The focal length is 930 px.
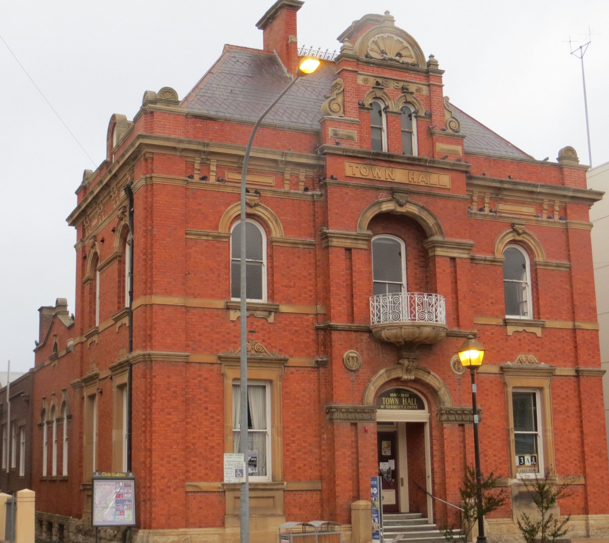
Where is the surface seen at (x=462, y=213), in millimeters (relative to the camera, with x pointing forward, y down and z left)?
(26750, -1667, -4547)

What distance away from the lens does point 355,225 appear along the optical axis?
83.0ft

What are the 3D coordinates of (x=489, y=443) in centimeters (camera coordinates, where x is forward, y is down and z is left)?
(2588, 480, -515)

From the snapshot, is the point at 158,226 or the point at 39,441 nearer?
the point at 158,226

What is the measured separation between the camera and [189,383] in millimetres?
23141

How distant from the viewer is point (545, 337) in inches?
1085

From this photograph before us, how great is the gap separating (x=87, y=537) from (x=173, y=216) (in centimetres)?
1016

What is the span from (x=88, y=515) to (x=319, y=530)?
8287 millimetres

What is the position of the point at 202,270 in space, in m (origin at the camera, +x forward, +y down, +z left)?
(23.86, -0.04, 2.62)

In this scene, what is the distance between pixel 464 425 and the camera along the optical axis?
2528cm

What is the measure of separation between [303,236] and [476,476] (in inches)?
326

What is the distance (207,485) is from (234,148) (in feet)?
28.5

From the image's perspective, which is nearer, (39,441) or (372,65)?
(372,65)

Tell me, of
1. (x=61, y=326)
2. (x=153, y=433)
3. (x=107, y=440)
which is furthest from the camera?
(x=61, y=326)

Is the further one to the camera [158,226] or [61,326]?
[61,326]

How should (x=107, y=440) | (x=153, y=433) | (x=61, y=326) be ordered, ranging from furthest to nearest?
(x=61, y=326)
(x=107, y=440)
(x=153, y=433)

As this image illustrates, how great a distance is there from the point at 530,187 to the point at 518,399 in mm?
6343

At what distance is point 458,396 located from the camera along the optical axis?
25.5 meters

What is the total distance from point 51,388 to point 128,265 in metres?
10.2

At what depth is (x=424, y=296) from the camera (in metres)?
25.0

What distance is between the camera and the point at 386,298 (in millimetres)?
25062

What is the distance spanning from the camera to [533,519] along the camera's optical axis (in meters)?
25.7

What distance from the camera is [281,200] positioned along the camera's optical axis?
25.2 meters
